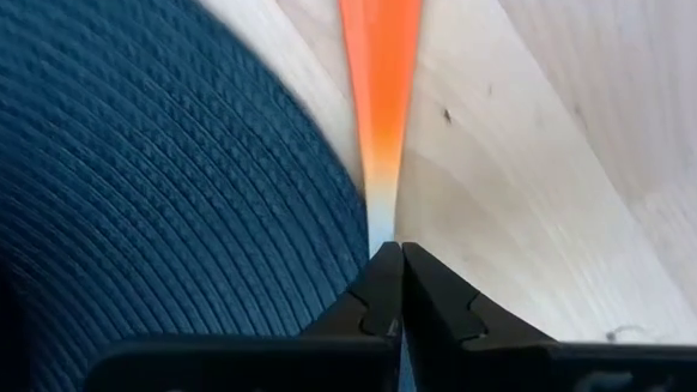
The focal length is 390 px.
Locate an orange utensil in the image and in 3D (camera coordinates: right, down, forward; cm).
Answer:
(380, 58), at (0.9, -4.0, 11.3)

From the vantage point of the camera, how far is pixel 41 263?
134 mm

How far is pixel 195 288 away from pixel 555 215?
122 mm

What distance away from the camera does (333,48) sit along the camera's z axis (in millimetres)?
115

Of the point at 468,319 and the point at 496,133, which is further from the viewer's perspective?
the point at 496,133

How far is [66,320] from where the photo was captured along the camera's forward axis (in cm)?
13.9

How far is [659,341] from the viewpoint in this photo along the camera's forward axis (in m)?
0.130

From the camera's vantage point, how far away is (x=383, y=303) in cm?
6.9

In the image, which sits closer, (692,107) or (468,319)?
(468,319)

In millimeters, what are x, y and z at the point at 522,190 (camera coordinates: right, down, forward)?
(56, -2, 123)

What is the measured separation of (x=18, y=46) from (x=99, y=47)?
0.025 meters

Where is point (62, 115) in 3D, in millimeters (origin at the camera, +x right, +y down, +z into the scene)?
(-89, -25, 122)

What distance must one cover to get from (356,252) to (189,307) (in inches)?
2.39

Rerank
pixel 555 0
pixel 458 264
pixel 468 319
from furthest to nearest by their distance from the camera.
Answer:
1. pixel 458 264
2. pixel 555 0
3. pixel 468 319

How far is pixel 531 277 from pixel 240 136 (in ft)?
0.349

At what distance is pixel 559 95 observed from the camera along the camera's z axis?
11.6 cm

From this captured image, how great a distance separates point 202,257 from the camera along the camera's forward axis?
0.425ft

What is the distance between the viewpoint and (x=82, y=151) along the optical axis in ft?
0.407
